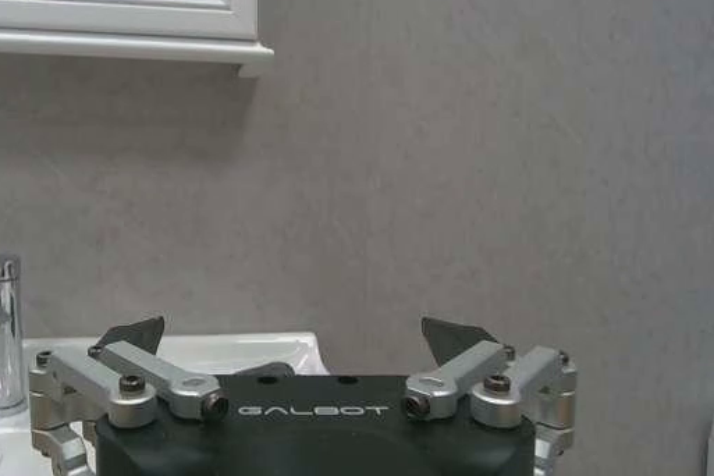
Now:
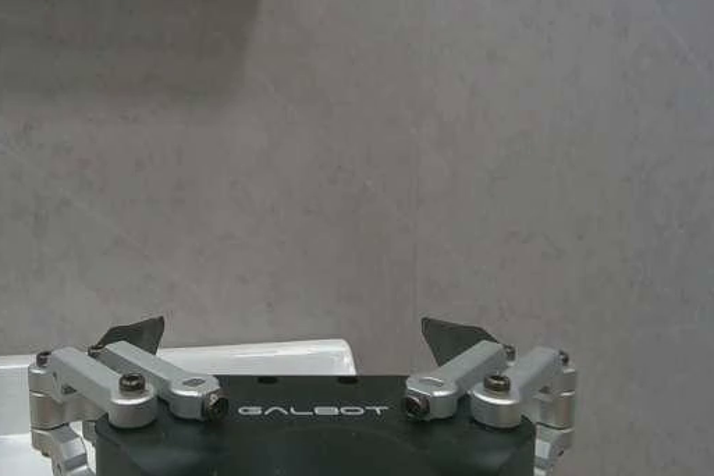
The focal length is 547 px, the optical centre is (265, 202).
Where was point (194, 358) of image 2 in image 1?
[204, 342]
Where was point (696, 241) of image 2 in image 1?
[581, 265]
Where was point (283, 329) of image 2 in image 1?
[268, 324]
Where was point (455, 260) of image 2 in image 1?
[395, 277]
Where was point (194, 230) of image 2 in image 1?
[206, 251]
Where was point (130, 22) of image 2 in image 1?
[165, 109]
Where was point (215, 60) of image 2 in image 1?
[222, 134]
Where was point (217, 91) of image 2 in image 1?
[224, 155]
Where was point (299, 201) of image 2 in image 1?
[281, 232]
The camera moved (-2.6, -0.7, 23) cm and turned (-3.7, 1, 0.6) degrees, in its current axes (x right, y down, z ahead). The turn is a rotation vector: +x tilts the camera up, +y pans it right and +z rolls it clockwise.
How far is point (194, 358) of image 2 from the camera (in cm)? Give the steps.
Same point in image 1: (204, 342)
Lens distortion: small
With the camera's turn undone = (204, 342) rotated by (3.7, -1, -0.6) degrees = (197, 306)
Disparity in y = 306 - 358 = -52 px
Pixels from centre = 306 - 202 = 104 px
Depth = (focal length · move down - pixels from centre · move ahead) / disparity = (547 · (-0.7) - 104 · 23) / (-52) = (-382.9 - 2392) / (-52) = -2774.9 / (-52) = 53.4 cm
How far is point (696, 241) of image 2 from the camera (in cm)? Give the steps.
Same point in image 1: (581, 265)
Lens distortion: too large to triangulate
Estimated depth ≈ 63.9 cm
